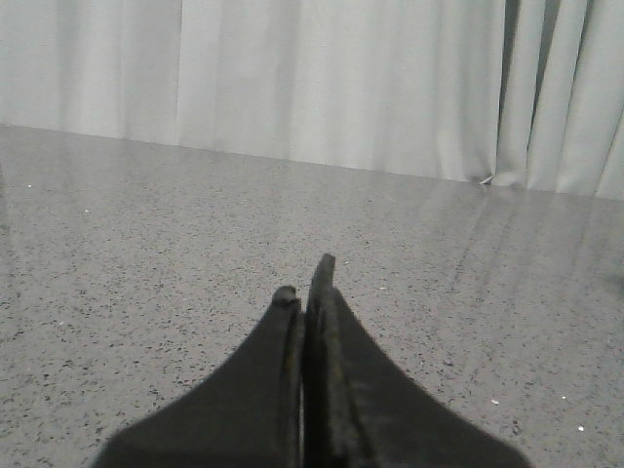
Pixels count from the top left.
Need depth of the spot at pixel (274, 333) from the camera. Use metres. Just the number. 0.094
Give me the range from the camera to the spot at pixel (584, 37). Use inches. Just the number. 29.3
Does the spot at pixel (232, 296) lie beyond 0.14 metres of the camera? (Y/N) Y
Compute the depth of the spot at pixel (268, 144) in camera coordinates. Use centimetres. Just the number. 78.5
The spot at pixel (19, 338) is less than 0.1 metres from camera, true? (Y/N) N
